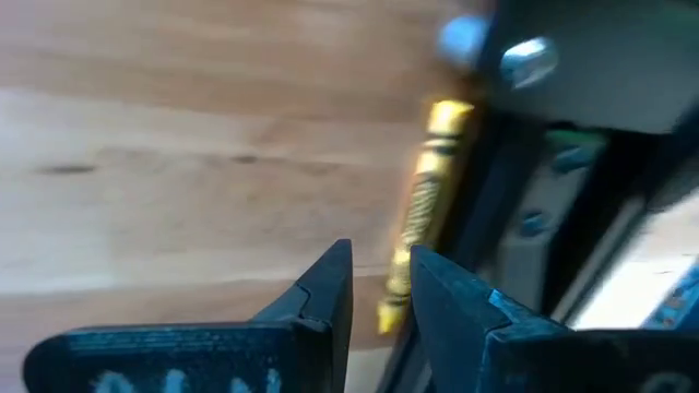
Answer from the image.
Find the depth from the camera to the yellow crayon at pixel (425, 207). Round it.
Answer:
Roughly 12 cm.
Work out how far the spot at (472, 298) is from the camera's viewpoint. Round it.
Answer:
Roughly 7 cm.
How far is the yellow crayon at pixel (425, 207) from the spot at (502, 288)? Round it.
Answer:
Roughly 4 cm.
